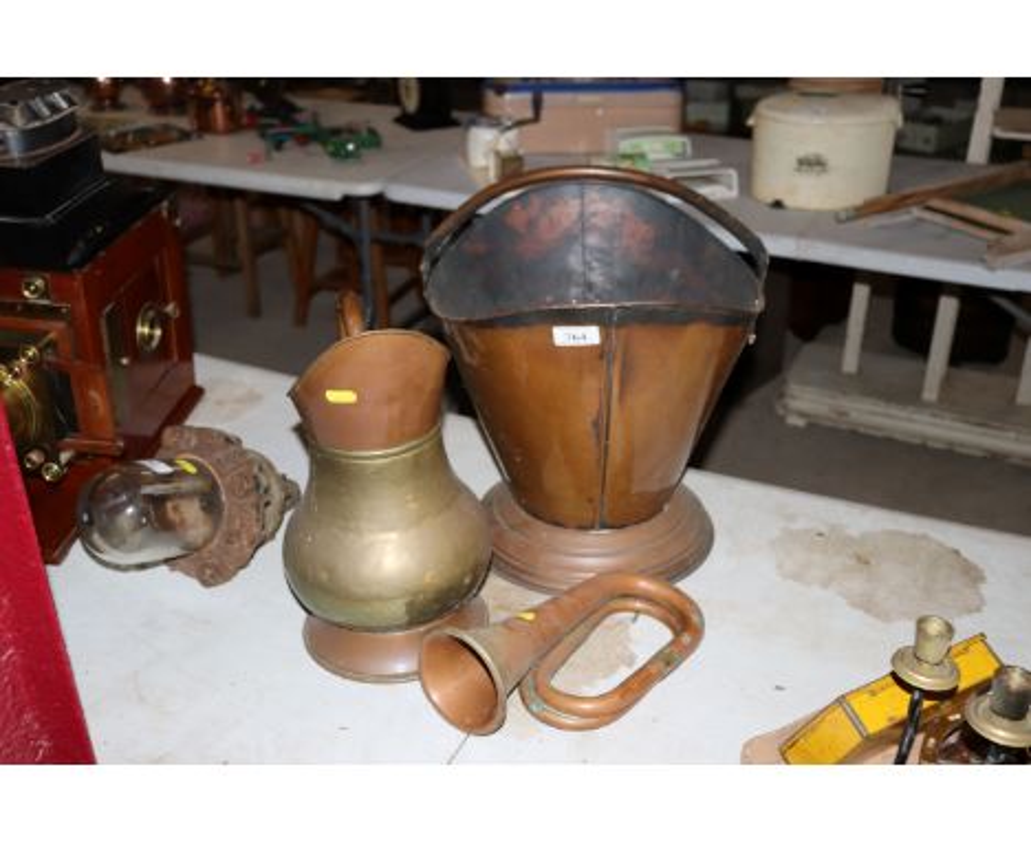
bigger (the brass baluster jug at pixel (382, 508) or the copper coal helmet at pixel (595, 362)) = The copper coal helmet.
grip width for the brass lamp fitting at pixel (928, 657) = 0.05 m.
true width of the brass bugle tubing at pixel (547, 649) = 0.12 m.
the brass baluster jug at pixel (382, 508) width = 0.17 m.
nearest pick (the copper coal helmet at pixel (595, 362), the brass lamp fitting at pixel (928, 657)) = The brass lamp fitting.
